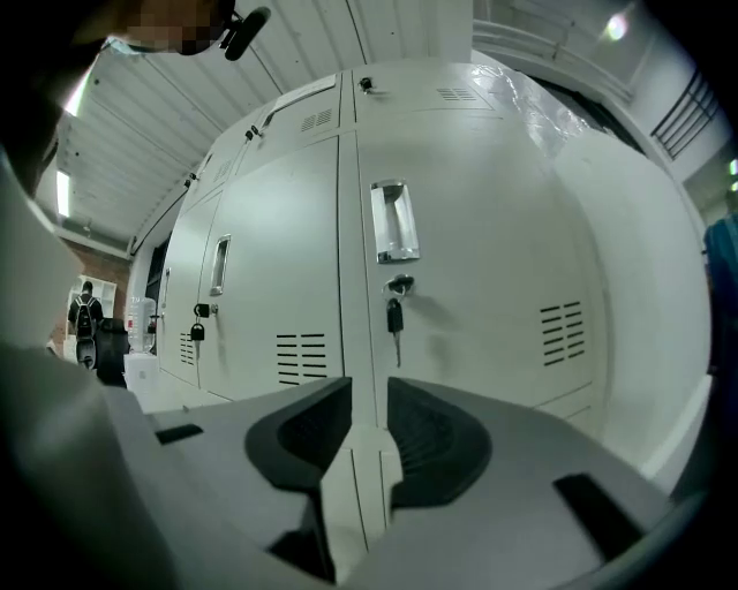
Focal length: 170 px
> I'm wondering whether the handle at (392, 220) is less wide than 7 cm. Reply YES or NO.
YES
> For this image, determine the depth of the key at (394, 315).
Looks like 15.5 cm.
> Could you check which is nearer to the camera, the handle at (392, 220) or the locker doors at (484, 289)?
The locker doors is closest.
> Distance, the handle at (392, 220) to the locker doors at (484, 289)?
Looks like 12.0 cm.
